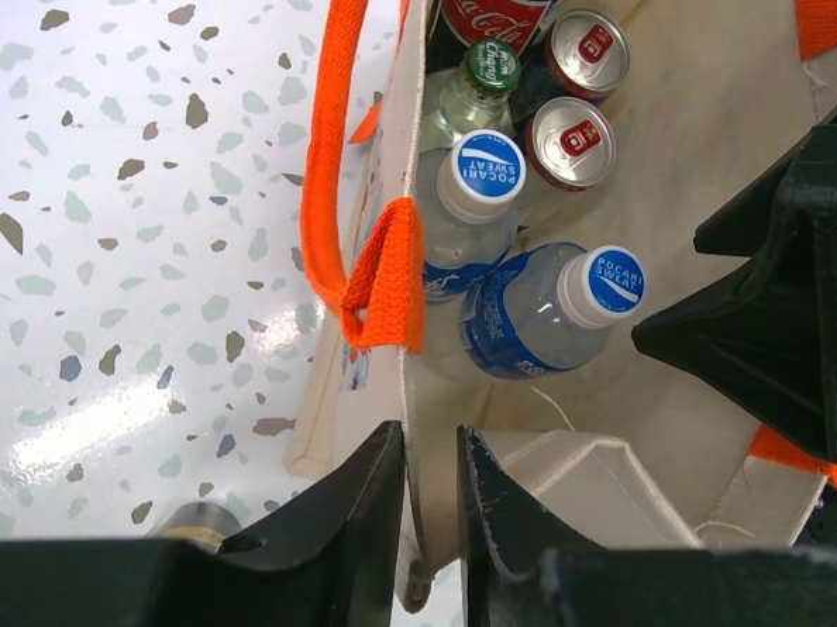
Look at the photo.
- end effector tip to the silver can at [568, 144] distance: 21.6 cm
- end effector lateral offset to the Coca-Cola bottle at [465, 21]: right 1.3 cm
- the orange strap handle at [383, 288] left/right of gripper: left
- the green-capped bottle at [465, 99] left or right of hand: right
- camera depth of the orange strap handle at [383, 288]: 13.9 cm
